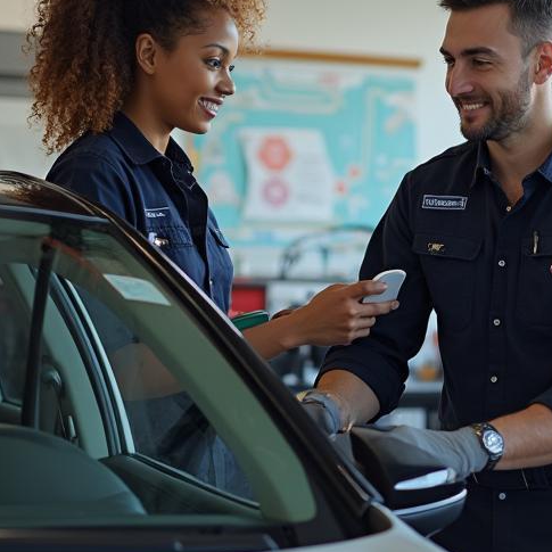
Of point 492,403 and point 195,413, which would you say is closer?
point 195,413

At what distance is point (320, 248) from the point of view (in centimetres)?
578

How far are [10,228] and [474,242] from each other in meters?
0.76

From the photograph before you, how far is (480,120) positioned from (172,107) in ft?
1.77

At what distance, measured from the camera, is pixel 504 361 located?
1.80 meters

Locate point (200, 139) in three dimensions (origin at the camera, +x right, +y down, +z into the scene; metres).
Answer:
(-0.34, -0.62, 5.72)

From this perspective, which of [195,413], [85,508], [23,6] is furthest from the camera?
[23,6]

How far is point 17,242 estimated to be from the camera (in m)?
1.38

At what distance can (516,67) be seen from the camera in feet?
6.06

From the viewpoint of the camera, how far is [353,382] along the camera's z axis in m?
1.84

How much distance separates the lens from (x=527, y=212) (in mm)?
1828

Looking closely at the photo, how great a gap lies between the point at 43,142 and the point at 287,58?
146 inches

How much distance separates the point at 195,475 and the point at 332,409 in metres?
0.42

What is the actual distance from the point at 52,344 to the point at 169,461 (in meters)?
0.27

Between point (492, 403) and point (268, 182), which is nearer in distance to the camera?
point (492, 403)

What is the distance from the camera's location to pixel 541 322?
178cm

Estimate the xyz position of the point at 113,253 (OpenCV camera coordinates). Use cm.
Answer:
(-18, -3, 140)

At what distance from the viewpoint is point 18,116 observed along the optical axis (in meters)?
5.39

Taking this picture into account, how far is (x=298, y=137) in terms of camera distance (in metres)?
5.78

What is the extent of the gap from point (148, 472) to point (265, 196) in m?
4.47

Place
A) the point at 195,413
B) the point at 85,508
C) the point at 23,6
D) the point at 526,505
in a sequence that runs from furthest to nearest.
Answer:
the point at 23,6 > the point at 526,505 > the point at 195,413 > the point at 85,508

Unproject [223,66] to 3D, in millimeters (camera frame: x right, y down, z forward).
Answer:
(-88, -355, 2116)

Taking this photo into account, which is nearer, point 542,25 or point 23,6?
point 542,25
